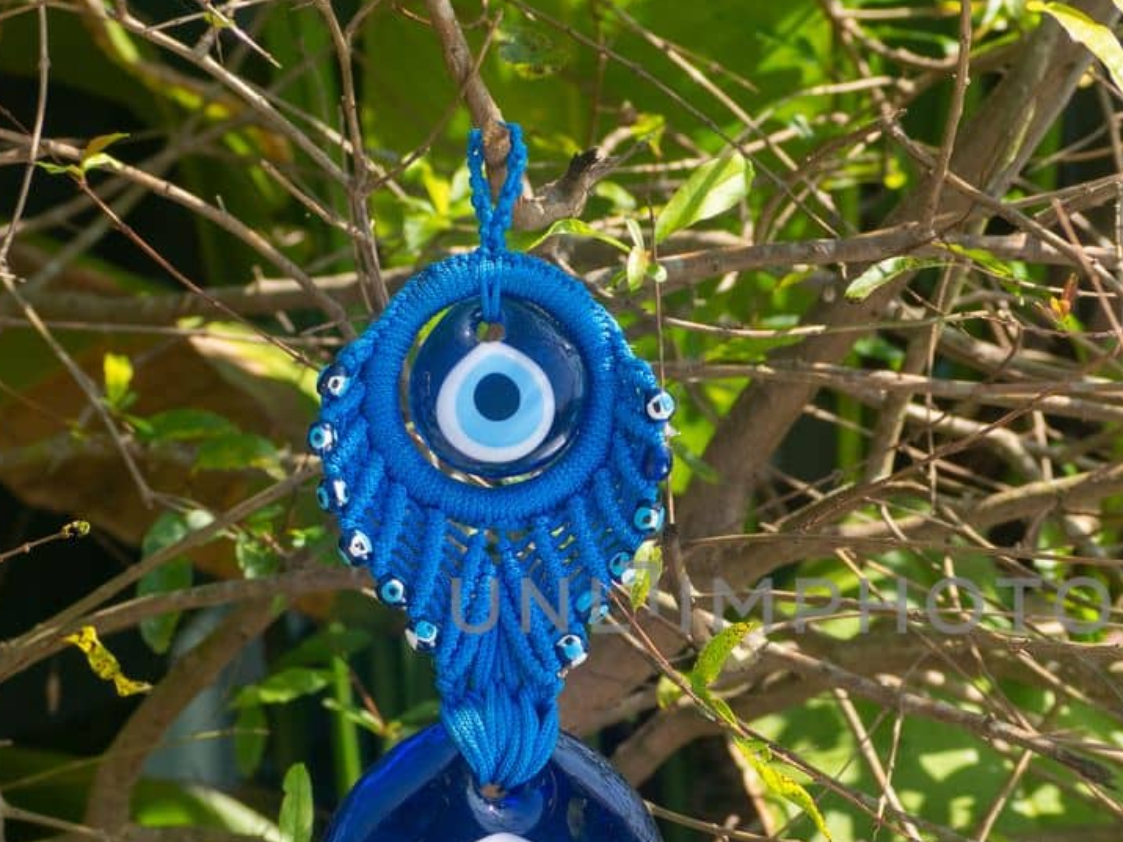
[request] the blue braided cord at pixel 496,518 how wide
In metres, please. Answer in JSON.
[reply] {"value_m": 0.069}
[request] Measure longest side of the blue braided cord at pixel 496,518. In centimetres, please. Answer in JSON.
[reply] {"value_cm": 13.5}
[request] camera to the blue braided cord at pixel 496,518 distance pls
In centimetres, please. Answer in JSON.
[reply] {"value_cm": 73.5}
